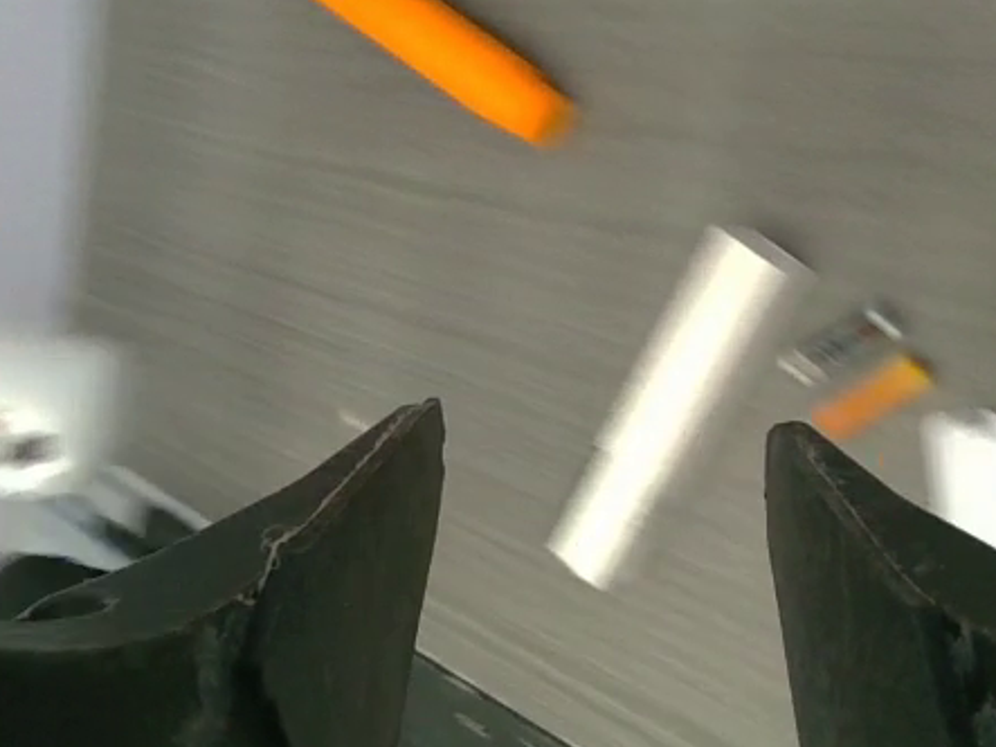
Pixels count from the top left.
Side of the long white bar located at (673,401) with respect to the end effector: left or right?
Right, no doubt.

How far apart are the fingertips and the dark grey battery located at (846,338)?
Something like 222 mm.

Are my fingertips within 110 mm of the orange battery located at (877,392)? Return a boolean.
false

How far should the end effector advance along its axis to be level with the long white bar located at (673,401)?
Approx. 128 mm.

